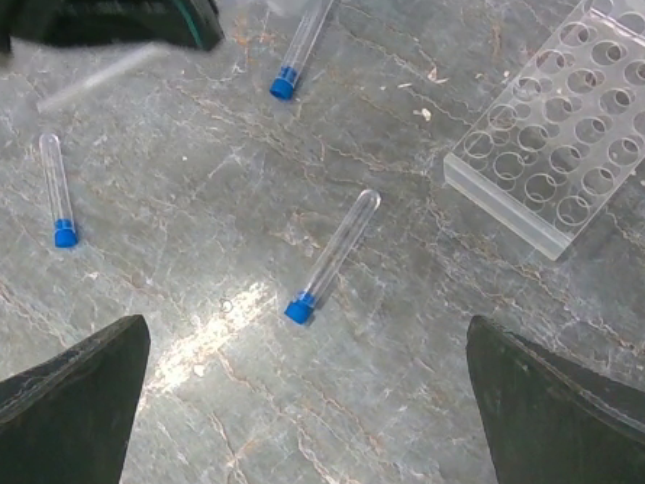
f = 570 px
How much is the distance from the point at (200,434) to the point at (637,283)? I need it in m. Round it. ~0.25 m
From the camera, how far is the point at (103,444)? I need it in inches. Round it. About 5 in from the camera.
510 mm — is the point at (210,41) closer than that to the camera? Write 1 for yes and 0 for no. 1
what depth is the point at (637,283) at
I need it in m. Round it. The camera is 0.29 m from the point at (637,283).
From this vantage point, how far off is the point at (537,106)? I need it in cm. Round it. Its depth is about 29 cm.
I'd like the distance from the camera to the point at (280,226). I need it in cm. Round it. Close to 34 cm.
